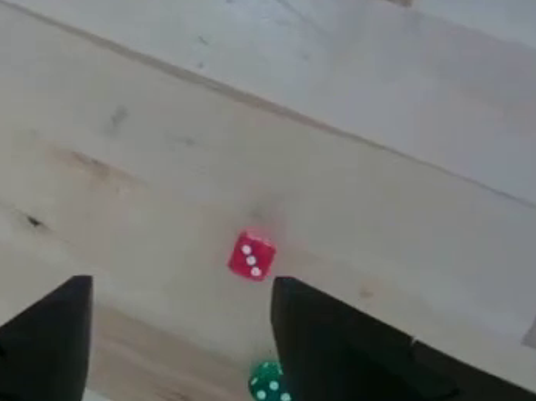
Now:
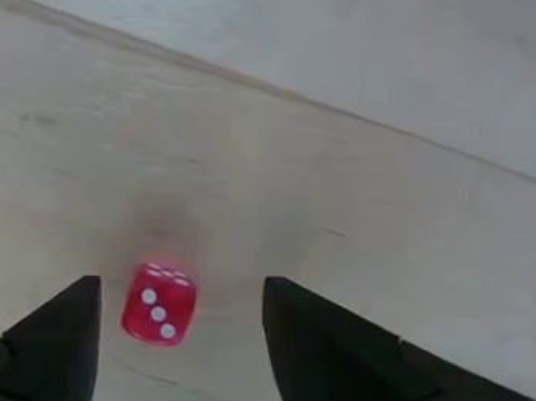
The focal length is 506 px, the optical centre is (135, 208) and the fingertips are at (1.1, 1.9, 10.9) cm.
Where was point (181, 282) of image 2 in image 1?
[266, 244]
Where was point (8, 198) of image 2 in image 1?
[166, 187]
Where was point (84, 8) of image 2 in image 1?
[220, 76]
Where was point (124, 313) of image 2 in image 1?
[230, 258]
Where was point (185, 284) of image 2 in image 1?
[269, 245]
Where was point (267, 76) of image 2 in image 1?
[333, 123]
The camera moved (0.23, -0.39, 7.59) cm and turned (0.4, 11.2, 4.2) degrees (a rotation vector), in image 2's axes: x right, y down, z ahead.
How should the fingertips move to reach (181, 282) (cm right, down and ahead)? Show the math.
In image 1: (266, 244)
Lens distortion: small
Corrected for the turn = (266, 244) rotated by (-0.4, -11.2, -4.2) degrees = (167, 241)
Parallax in y = 241 - 282 = -41 px
Pixels from centre = 241 - 208 = 33 px
Depth = (focal length · move down - pixels from centre · move ahead) / parallax = (506 · (-0.39) - 33 · 7.59) / (-41) = (-197.34 - 250.47) / (-41) = -447.81 / (-41) = 10.9 cm
Right of the camera = (x - centre x) · depth / focal length = (181 - 135) · 10.9 / 506 = 1.0 cm
Down from the camera = (y - centre y) · depth / focal length = (282 - 208) · 10.9 / 506 = 1.6 cm
Offset = (right, down, depth) - fingertips = (1.0, 1.6, 10.9) - (1.1, 1.9, 10.9) = (-0.1, -0.3, 0.0) cm
If I closed now, would that point be between the fingertips? yes
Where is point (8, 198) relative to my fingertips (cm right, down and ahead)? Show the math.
In image 1: (166, 187)
Lens distortion: small
Corrected for the turn = (166, 187) rotated by (-0.4, -11.2, -4.2) degrees = (65, 192)
Parallax in x = 65 - 8 = 57 px
Pixels from centre = 65 - 135 = -70 px
Depth = (focal length · move right - pixels from centre · move ahead) / parallax = (506 · 0.23 - (-70) · 7.59) / 57 = (116.38 - (-531.3)) / 57 = 647.68 / 57 = 11.4 cm
Right of the camera = (x - centre x) · depth / focal length = (8 - 135) · 11.4 / 506 = -2.9 cm
Down from the camera = (y - centre y) · depth / focal length = (198 - 208) · 11.4 / 506 = -0.2 cm
Offset = (right, down, depth) - fingertips = (-2.9, -0.2, 11.4) - (1.1, 1.9, 10.9) = (-4.0, -2.1, 0.5) cm
If I closed now, would that point be between the fingertips? maybe
